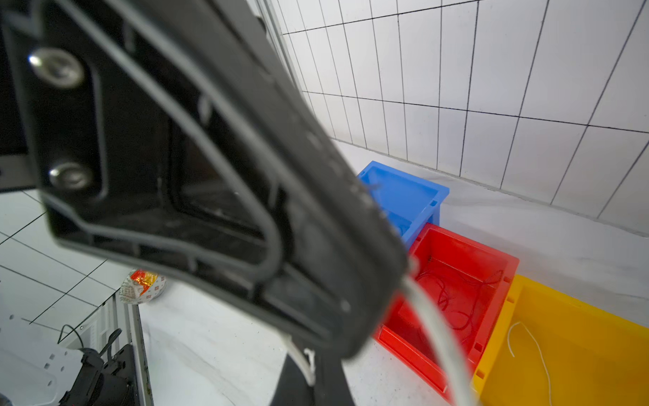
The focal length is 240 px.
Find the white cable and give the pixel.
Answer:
(435, 329)

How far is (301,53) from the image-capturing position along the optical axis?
0.680m

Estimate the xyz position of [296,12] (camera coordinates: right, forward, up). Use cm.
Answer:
(-7.3, 59.7, 45.3)

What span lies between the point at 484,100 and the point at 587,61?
12.2 centimetres

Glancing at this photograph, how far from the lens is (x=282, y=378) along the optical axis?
66mm

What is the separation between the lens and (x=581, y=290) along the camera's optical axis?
1.134ft

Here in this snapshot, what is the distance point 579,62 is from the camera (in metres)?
0.318

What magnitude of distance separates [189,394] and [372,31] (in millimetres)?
726

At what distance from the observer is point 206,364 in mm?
434

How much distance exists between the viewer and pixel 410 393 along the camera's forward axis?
0.328 metres

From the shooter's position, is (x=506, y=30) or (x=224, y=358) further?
(x=224, y=358)

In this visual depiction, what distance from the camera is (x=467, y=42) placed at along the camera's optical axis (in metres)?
0.387

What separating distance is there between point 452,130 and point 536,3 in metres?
0.210

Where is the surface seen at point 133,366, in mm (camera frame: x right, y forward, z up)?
(-391, 467, -312)

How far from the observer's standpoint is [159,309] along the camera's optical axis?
1.817ft

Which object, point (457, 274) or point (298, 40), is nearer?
point (457, 274)

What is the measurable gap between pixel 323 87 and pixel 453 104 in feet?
1.235

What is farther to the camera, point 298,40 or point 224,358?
point 298,40
